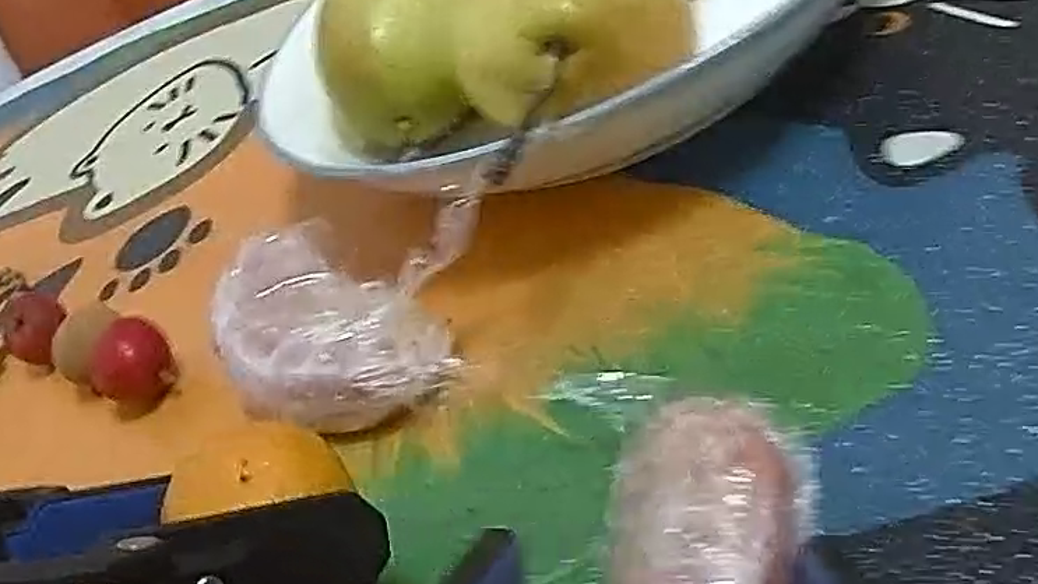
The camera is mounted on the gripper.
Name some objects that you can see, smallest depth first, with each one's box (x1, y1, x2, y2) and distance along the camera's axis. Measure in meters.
clear plastic wrapped food: [211, 224, 458, 433], 0.237 m
red bead: [89, 316, 176, 408], 0.272 m
red bead: [1, 288, 66, 367], 0.314 m

